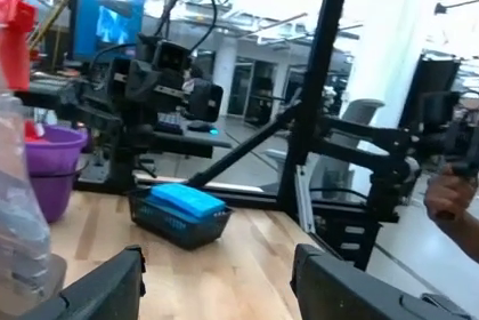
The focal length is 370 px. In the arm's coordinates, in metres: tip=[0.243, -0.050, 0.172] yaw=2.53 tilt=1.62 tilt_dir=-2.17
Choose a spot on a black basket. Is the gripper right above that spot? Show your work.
Black basket: pixel (188, 233)
Where the gripper would land: below the picture
Gap right in the picture ~ 0.012 m
Gap up in the picture ~ 0.406 m
Picture right, in the arm's axes = (cos(yaw), sin(yaw)) = (cos(2.53), sin(2.53)) = (-0.819, 0.574)
Picture up, in the arm's axes = (-sin(yaw), cos(yaw)) = (-0.574, -0.819)
Move = gap right * picture right + gap up * picture up = 0.012 * (-0.819, 0.574) + 0.406 * (-0.574, -0.819) = (-0.243, -0.326) m
Target = tip + move = (0.243, -0.050) + (-0.243, -0.326) = (0.000, -0.376) m
Distance to move = sqrt((-0.243)**2 + (-0.326)**2) = 0.407 m
Lined up (within 0.02 m)? 0.407 >= 0.02, so no
